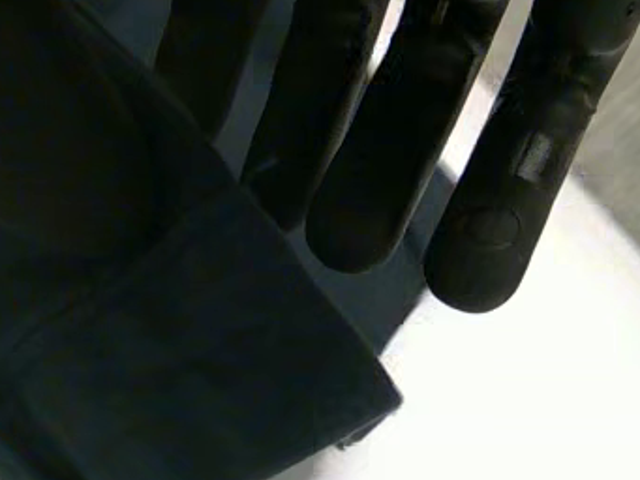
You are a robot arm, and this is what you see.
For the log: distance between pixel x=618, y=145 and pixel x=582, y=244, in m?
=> 0.133
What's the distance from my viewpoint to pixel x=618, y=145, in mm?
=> 663
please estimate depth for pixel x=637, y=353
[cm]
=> 48.6
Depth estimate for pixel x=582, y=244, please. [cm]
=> 57.6
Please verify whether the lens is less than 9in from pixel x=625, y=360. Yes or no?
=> No.
